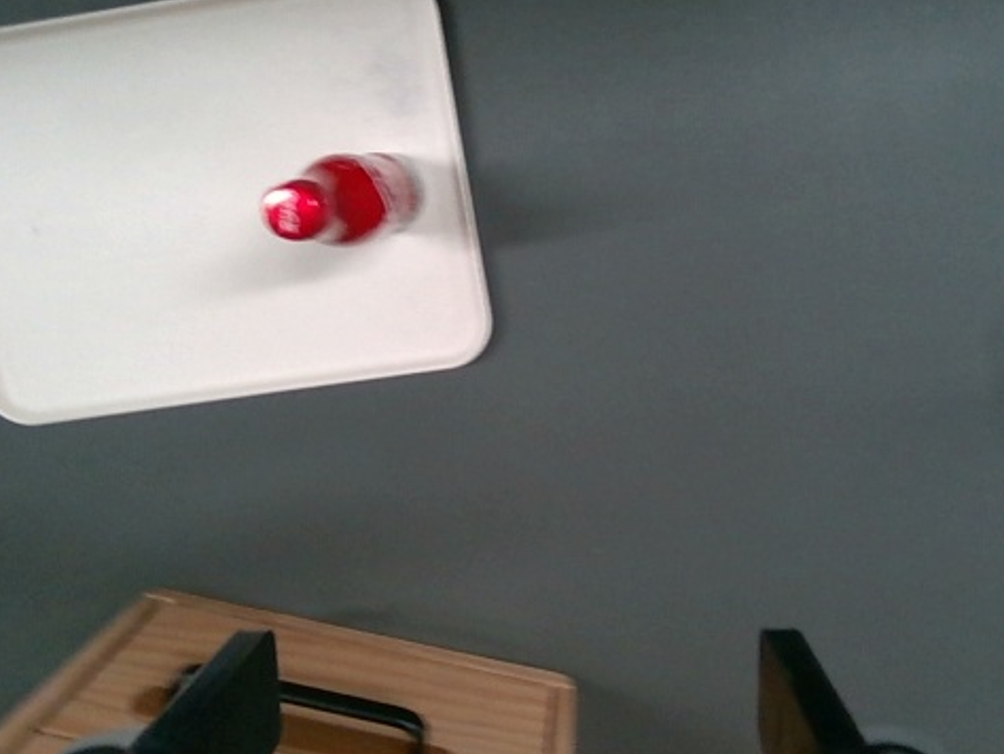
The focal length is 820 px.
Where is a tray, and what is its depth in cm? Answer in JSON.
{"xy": [106, 261], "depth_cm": 56.7}
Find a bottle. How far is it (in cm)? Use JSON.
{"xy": [342, 204], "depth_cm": 41.0}
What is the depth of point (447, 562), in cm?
62.0
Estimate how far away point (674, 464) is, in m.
0.599
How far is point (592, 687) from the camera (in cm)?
64.6
